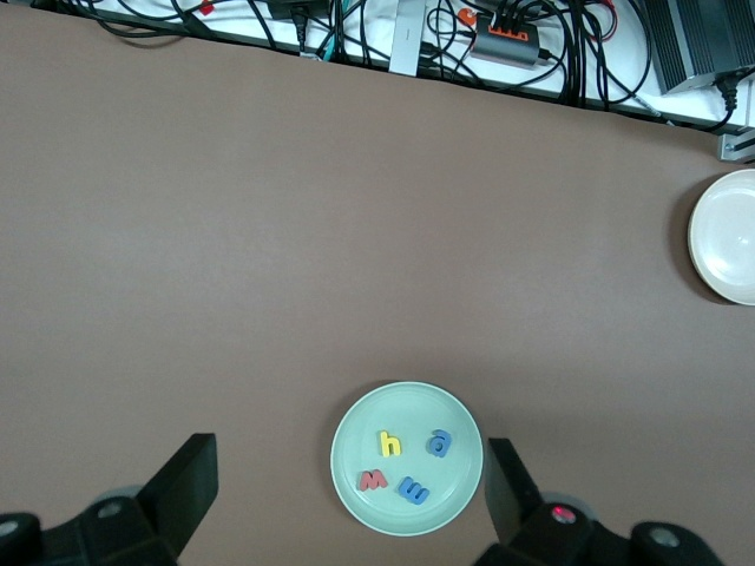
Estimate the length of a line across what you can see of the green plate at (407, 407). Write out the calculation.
Physical span ~ 19.7 cm
Edge pixels: (406, 382), (406, 535)
Apparent span = 535 - 382 = 153 px
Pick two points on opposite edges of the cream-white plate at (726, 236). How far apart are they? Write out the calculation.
Physical span ~ 17.1 cm
Edge pixels: (720, 178), (720, 295)
Apparent span = 295 - 178 = 117 px
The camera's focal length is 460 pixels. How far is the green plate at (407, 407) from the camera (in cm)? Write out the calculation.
Depth = focal length * physical span / apparent span = 460 * 19.7 / 153 = 59.2 cm
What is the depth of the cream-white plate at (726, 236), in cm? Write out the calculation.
Depth = focal length * physical span / apparent span = 460 * 17.1 / 117 = 67.2 cm
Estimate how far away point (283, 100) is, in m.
0.623
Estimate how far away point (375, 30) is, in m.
0.647
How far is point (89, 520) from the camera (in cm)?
10.6
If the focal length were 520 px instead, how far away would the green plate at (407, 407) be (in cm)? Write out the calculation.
Depth = focal length * physical span / apparent span = 520 * 19.7 / 153 = 67.0 cm
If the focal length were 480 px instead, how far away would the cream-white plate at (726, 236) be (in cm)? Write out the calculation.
Depth = focal length * physical span / apparent span = 480 * 17.1 / 117 = 70.2 cm
